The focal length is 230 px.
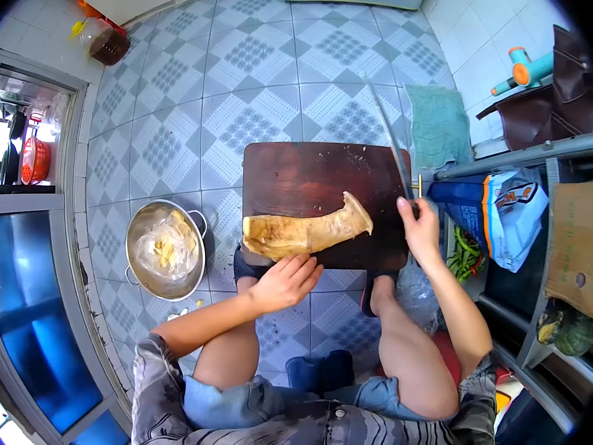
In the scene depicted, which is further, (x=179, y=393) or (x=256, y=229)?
(x=256, y=229)

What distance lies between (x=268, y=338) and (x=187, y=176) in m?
0.563

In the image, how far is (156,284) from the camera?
587 mm

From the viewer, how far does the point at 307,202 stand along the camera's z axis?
1.491 feet

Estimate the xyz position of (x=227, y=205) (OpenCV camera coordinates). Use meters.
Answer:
(-0.197, -0.049, 0.629)

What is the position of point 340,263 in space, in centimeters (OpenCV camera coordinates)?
(9.2, 8.6, 46.7)

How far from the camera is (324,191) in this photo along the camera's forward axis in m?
0.450

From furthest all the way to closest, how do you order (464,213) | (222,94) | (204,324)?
(222,94)
(464,213)
(204,324)

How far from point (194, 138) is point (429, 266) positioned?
0.691 m

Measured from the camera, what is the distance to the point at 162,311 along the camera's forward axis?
2.183 feet

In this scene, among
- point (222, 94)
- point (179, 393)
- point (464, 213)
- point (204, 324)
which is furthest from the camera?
point (222, 94)

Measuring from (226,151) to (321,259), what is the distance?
0.407 meters

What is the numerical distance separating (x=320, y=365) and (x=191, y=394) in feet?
1.393

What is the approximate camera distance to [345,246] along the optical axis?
458 millimetres

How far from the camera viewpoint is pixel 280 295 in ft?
1.189

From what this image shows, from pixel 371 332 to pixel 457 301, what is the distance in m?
0.423

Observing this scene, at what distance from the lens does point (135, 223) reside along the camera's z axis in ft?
1.910

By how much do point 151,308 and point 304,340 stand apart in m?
0.561

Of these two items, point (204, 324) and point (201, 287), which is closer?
point (204, 324)

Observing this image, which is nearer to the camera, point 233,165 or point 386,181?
point 386,181

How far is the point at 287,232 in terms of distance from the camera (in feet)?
1.457

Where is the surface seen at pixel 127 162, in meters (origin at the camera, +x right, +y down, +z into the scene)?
(-0.605, -0.226, 0.639)

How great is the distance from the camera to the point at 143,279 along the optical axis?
593 mm
